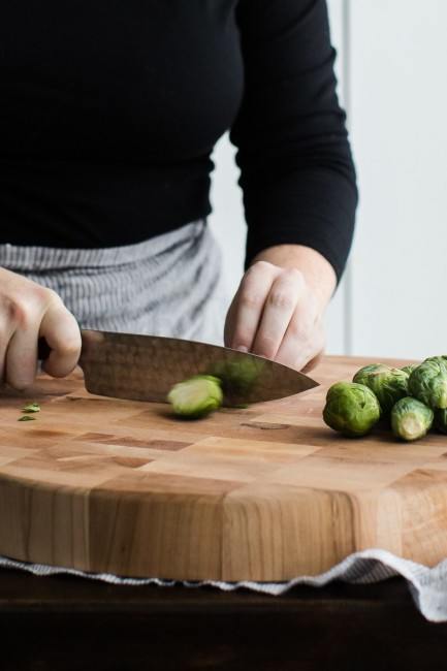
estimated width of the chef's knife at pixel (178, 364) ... 6 cm
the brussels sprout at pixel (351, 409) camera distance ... 128 cm
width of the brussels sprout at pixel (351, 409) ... 4 cm
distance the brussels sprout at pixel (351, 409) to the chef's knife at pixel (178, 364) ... 20 cm
